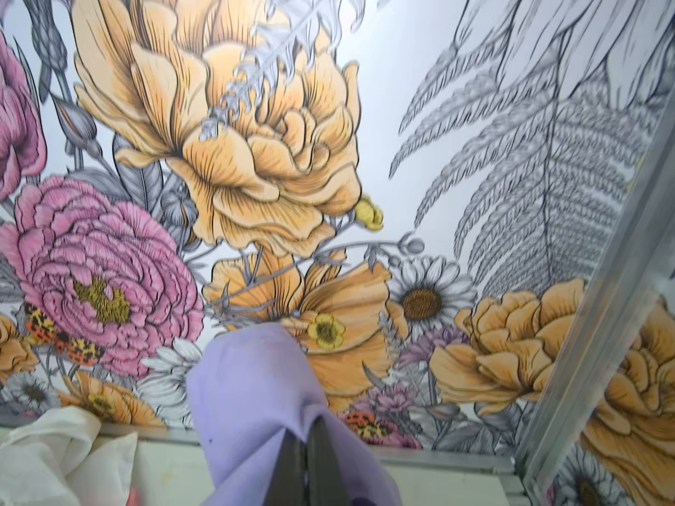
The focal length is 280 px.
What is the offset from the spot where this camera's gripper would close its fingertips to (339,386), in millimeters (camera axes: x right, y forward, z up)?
(12, 393, -162)

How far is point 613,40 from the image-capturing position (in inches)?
11.34

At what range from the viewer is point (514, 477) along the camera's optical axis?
50.8 centimetres

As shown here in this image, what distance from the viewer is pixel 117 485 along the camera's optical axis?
0.423 metres

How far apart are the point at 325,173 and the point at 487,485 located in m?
0.535

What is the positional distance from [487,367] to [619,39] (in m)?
0.375

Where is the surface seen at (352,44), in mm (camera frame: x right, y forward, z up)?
(12, 292, 190)

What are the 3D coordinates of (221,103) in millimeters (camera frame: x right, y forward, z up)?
(-133, 315, 157)

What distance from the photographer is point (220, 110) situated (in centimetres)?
31.7

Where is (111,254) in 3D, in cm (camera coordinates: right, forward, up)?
(-34.8, 39.6, -0.2)

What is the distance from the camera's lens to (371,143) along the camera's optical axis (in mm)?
328

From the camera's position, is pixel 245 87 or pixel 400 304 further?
pixel 400 304

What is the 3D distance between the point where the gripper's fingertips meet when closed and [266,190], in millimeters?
302

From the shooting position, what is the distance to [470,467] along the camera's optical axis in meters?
0.513

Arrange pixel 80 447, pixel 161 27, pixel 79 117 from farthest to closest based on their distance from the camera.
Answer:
pixel 80 447 > pixel 79 117 > pixel 161 27

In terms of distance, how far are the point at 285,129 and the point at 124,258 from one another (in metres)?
0.309

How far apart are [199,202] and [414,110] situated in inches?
10.91

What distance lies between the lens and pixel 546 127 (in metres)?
0.317

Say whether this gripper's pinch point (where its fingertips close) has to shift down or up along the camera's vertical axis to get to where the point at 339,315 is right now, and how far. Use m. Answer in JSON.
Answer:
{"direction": "down", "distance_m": 0.033}

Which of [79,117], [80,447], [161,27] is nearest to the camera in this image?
[161,27]

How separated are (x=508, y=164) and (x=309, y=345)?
0.344 m

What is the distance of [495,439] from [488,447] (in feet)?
0.077

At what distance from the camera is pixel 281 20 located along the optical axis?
285 mm

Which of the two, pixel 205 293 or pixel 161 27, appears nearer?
pixel 161 27

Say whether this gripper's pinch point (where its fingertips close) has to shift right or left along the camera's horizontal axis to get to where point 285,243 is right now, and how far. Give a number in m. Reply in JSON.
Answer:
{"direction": "left", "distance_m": 0.061}

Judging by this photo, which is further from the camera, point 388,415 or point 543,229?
point 388,415

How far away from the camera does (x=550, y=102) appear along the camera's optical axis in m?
0.308
